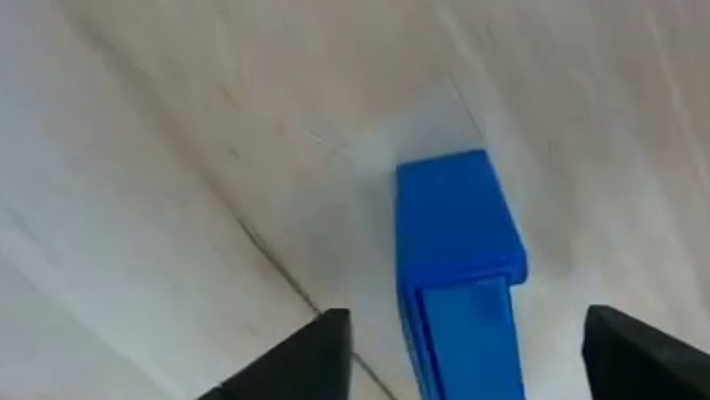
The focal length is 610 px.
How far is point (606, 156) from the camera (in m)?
0.113
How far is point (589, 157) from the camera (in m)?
0.114
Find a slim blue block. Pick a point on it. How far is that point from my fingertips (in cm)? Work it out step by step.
Where the fingertips would meet: pixel (481, 338), depth ≈ 10.9 cm
Slim blue block: pixel (468, 354), depth ≈ 8.3 cm
Forward = object depth − fingertip depth = 8.3 − 10.9 = -2.6 cm
Right of the fingertips ≈ -0.4 cm
Down from the fingertips ≈ -0.2 cm
Straight-line distance = √(forward² + right² + down²) = √((-2.6)² + (-0.4)² + (-0.2)²) = 2.6 cm
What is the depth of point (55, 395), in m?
0.142
